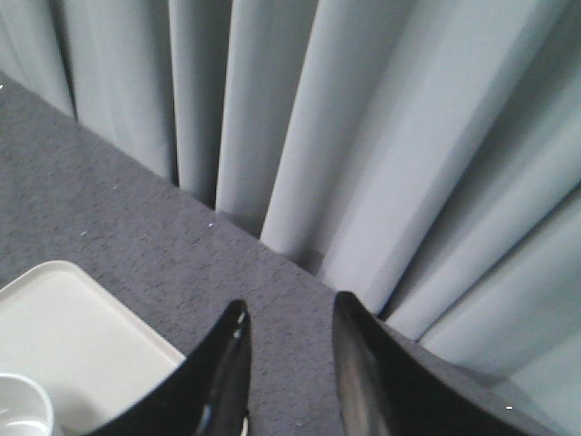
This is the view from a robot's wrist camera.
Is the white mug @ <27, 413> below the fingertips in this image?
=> yes
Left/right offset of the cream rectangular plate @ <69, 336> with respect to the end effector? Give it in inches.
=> 9.1 in to the left
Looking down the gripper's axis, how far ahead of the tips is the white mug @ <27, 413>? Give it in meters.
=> 0.220 m
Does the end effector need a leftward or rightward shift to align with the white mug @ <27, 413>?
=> left
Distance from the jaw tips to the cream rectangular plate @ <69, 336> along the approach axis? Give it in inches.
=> 11.5 in
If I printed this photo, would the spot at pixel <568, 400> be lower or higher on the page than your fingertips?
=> lower
